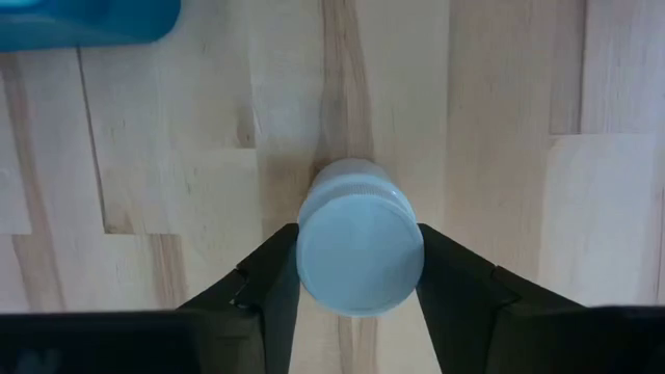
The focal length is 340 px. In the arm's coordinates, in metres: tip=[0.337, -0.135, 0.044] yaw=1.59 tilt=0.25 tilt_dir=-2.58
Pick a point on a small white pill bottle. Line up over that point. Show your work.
Small white pill bottle: at (358, 249)
Spot straight below the gripper: (363, 243)
Offset right in the picture ≈ 0.000 m
Offset up in the picture ≈ 0.003 m
Picture right, in the arm's axes = (cos(yaw), sin(yaw)) = (cos(1.59), sin(1.59)) = (-0.019, 1.000)
Picture up, in the arm's axes = (-sin(yaw), cos(yaw)) = (-1.000, -0.019)
Move = offset right × picture right + offset up × picture up = 0.000 × (-0.019, 1.000) + 0.003 × (-1.000, -0.019) = (-0.003, 0.000) m
Target = tip + move = (0.337, -0.135) + (-0.003, 0.000) = (0.334, -0.135) m
Length of the move = √((-0.003)² + 0.000²) = 0.003 m
Lined up before the move (within 0.02 m)? 0.003 < 0.02, so yes
